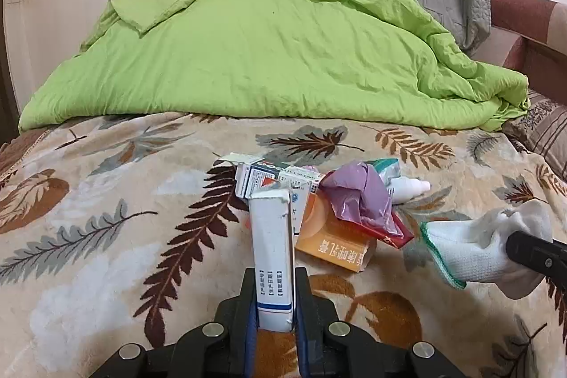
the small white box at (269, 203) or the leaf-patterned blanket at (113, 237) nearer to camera That's the small white box.
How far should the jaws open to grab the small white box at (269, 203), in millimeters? My estimate is 13 millimeters.
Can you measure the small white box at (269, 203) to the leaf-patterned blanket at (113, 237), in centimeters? They're about 19.2 centimeters apart.
